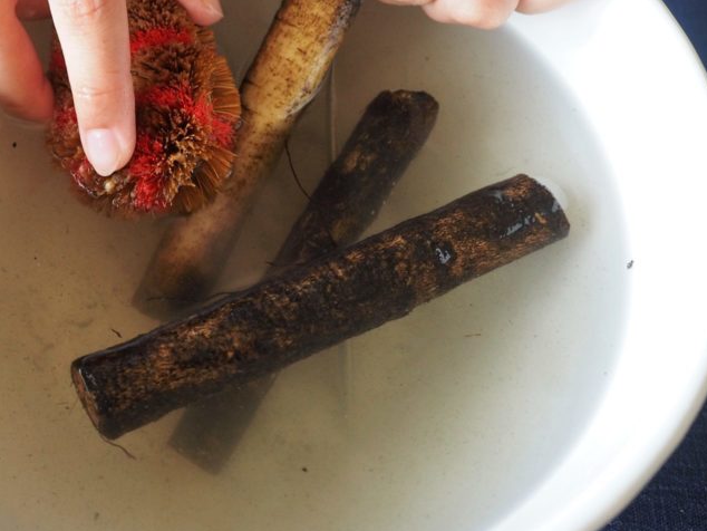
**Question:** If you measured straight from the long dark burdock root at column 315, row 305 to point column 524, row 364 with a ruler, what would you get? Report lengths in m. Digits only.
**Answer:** 0.069

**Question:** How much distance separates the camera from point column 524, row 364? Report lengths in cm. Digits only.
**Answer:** 38.7

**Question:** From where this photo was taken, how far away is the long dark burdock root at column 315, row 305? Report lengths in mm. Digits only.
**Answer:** 359

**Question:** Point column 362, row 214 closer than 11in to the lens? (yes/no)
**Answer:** No.

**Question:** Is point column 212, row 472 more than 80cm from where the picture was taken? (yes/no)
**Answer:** No.

